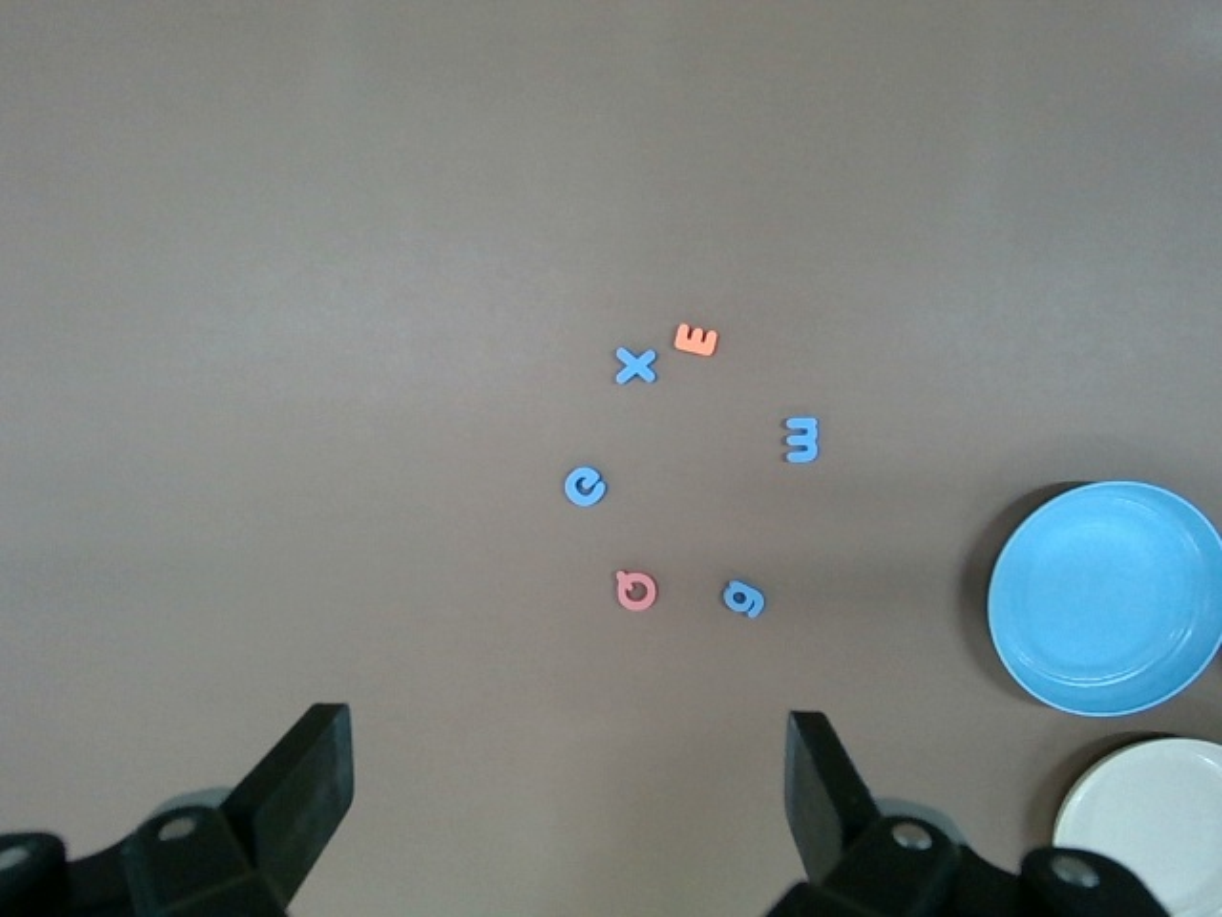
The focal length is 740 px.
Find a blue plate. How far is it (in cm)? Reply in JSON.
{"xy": [1102, 597], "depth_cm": 62.0}
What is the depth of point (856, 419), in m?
0.61
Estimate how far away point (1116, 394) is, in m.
0.61
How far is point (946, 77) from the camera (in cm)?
58.2
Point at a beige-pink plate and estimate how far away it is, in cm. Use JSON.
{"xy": [1146, 824], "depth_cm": 63.9}
